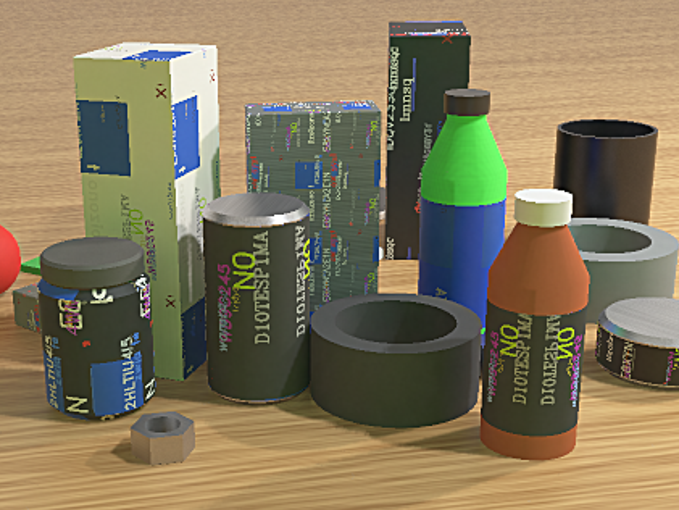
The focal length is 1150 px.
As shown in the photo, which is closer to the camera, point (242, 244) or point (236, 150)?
point (242, 244)

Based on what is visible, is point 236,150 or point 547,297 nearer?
point 547,297

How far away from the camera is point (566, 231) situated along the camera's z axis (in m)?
0.634

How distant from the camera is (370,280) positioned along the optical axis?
786 mm

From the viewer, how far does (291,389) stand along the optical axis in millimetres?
718

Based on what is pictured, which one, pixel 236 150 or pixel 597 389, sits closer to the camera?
pixel 597 389

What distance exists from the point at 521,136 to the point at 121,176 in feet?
2.804

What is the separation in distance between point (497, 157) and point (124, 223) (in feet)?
0.824

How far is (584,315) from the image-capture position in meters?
0.642

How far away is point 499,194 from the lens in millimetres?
784

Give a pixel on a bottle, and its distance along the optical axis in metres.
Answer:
(534,333), 0.631 metres

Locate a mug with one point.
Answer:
(607, 168)

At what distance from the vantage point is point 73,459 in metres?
0.645

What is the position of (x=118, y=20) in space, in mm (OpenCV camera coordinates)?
(-541, -575, 2815)

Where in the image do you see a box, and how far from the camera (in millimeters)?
(416, 117), 963 millimeters

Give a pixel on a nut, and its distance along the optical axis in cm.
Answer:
[163, 438], 63.7 cm

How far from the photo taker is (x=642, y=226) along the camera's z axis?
927 millimetres

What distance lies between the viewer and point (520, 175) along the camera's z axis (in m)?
1.291

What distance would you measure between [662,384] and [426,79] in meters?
0.334

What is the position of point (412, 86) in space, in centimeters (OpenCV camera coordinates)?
(5.9, -13.7, 95.5)

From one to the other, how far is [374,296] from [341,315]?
0.036m
